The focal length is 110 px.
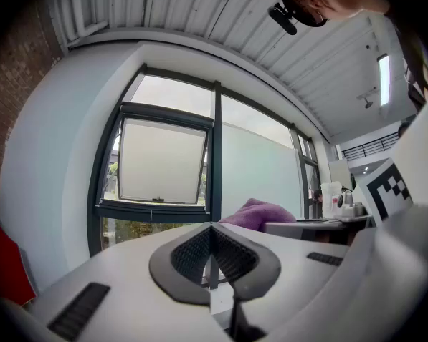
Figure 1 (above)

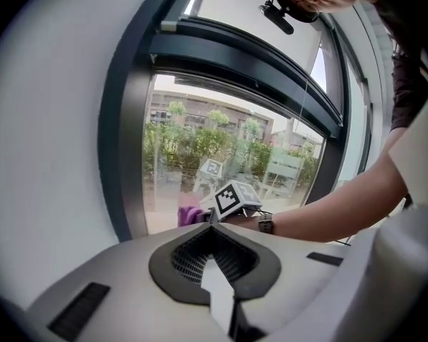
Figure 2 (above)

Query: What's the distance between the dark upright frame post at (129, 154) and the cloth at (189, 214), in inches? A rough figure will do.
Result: 9 inches
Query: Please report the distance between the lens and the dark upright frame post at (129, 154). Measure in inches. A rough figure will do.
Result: 7 inches
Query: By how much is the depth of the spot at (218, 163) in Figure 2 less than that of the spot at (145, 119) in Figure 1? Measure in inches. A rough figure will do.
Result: 17 inches
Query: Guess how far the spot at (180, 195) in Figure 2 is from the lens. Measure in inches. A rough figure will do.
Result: 15 inches
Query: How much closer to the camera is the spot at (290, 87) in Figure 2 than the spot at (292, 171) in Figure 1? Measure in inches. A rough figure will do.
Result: 51 inches
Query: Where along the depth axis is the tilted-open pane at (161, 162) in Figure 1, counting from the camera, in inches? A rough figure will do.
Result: 36 inches
